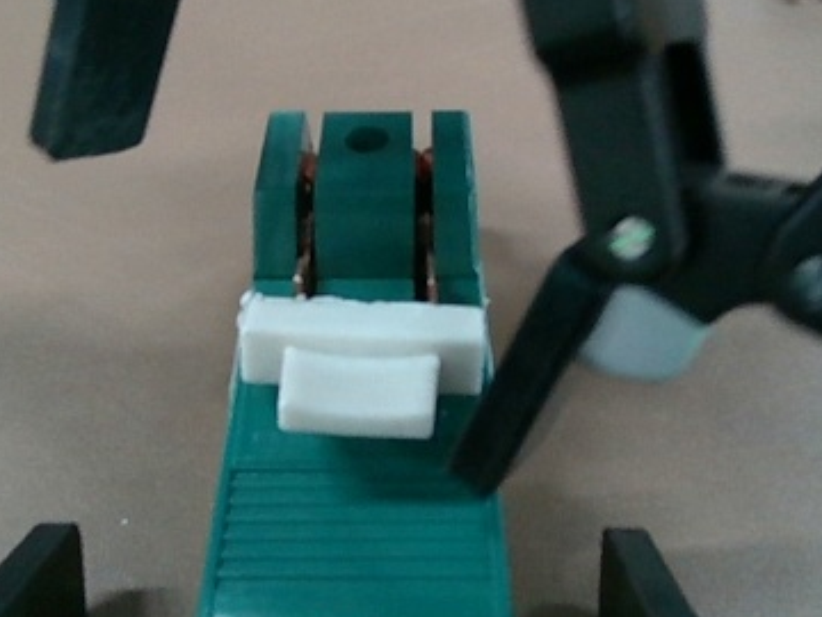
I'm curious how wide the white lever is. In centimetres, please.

1.2 cm

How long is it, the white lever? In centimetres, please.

2.3 cm

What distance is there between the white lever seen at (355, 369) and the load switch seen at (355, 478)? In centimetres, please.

1.7 cm

